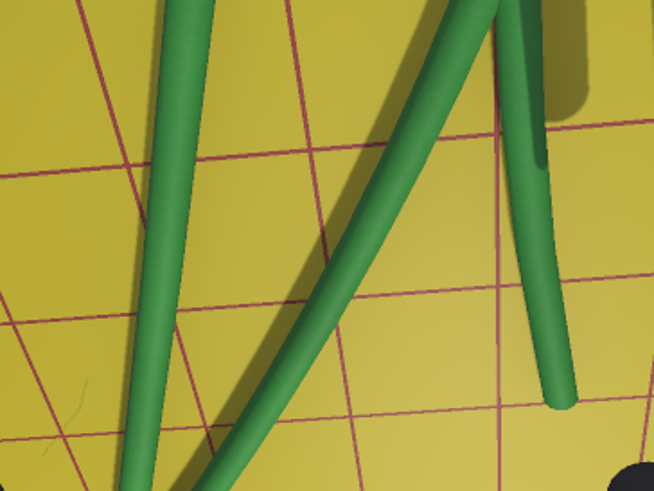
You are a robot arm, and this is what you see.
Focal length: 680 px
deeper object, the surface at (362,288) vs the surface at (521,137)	the surface at (362,288)
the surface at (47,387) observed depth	14.1 cm
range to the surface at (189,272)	12.3 cm
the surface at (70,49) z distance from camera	10.2 cm
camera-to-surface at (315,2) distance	9.6 cm
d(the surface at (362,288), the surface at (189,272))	3.1 cm
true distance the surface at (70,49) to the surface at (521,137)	6.9 cm
